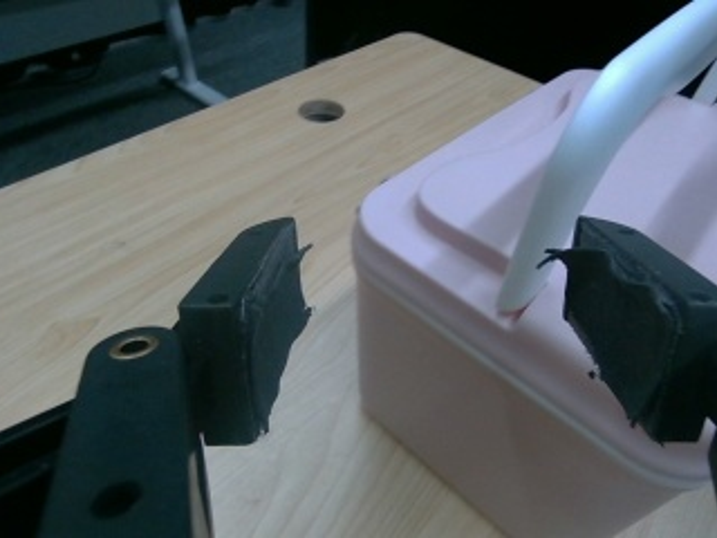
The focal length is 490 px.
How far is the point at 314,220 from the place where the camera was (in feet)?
1.330

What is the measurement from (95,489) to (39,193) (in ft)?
1.465

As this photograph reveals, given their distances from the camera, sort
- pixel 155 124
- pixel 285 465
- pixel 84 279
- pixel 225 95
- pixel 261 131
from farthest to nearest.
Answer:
pixel 225 95 → pixel 155 124 → pixel 261 131 → pixel 84 279 → pixel 285 465

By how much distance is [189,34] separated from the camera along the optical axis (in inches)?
85.21

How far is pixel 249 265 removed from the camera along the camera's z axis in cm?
8.9

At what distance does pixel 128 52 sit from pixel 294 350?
212.7cm

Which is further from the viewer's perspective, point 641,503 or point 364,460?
point 364,460

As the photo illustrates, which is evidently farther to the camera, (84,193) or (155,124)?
(155,124)

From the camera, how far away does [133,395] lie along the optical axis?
0.065 m

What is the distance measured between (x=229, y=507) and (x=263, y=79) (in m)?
1.877

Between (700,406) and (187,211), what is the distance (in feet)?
1.292

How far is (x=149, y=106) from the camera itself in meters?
1.754

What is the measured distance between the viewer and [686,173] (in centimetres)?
19.9

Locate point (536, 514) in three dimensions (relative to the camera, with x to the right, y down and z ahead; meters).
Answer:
(0.078, 0.107, 0.204)

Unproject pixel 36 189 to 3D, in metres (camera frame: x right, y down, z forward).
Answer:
(-0.267, -0.066, 0.427)

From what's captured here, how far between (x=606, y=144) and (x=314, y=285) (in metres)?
0.265

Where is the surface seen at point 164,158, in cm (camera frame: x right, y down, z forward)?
(-17.7, -10.2, 46.2)

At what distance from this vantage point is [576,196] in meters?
0.110

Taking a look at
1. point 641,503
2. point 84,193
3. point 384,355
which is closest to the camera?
point 641,503

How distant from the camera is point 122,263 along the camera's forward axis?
1.212 ft

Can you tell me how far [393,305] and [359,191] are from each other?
0.839 ft

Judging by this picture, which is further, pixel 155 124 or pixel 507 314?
pixel 155 124

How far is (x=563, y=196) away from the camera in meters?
0.111
